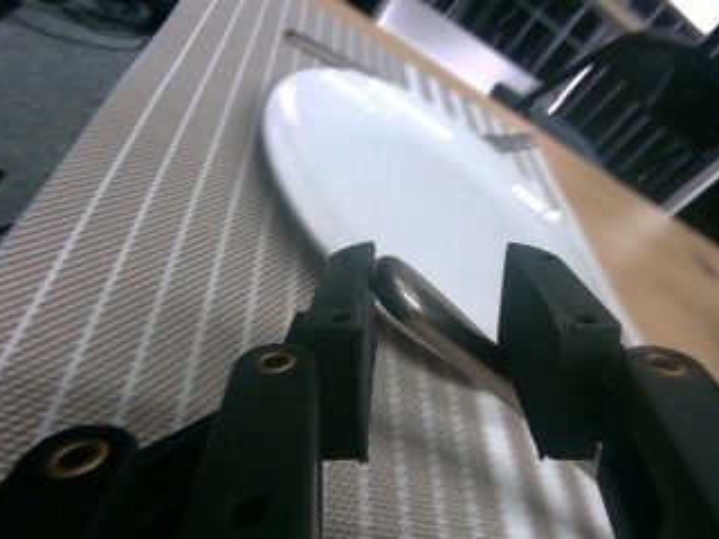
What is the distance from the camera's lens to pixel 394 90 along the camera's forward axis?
289 mm

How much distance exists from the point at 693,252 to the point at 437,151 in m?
0.396

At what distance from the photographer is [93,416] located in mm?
114

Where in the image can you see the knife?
[430, 313]

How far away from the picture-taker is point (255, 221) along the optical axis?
184 millimetres

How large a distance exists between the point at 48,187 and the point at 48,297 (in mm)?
40

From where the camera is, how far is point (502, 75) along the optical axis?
1819 millimetres

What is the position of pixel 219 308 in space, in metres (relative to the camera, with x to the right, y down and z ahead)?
(-0.042, 0.012, 0.151)

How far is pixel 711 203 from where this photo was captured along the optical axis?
4.420 ft

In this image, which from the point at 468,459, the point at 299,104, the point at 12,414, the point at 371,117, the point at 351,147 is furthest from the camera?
the point at 371,117

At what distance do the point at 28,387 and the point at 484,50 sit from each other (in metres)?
1.934

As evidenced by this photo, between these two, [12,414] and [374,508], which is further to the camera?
[374,508]

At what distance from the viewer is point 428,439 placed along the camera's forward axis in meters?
0.159

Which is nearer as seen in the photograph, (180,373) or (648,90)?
(180,373)

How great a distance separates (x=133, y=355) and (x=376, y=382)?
0.074 m

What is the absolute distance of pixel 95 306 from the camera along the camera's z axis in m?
0.131

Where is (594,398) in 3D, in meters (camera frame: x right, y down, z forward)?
(0.037, 0.020, 0.074)

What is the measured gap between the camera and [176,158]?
0.605 feet
